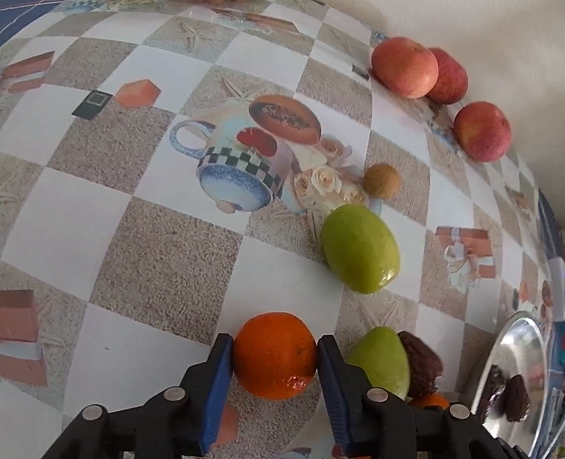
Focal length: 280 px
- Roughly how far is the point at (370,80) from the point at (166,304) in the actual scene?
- approximately 27 centimetres
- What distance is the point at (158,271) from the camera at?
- approximately 13 centimetres
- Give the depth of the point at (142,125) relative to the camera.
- approximately 15 centimetres
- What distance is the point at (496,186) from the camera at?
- approximately 29 centimetres
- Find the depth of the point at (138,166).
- approximately 14 centimetres
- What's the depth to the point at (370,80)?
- approximately 25 centimetres
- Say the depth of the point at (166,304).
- approximately 12 centimetres
